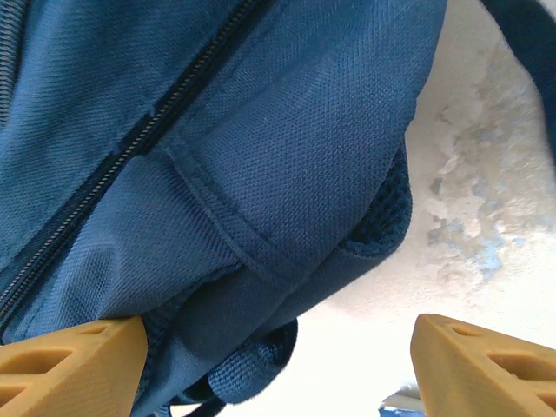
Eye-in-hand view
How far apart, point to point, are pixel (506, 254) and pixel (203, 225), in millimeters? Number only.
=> 181
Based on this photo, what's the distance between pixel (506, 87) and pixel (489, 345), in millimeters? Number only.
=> 189
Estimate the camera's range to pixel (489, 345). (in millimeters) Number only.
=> 73
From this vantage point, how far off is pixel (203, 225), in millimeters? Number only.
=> 84
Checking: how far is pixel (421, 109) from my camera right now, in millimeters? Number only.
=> 238
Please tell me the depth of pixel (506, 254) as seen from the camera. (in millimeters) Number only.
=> 189
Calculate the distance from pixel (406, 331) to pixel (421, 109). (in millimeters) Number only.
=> 151
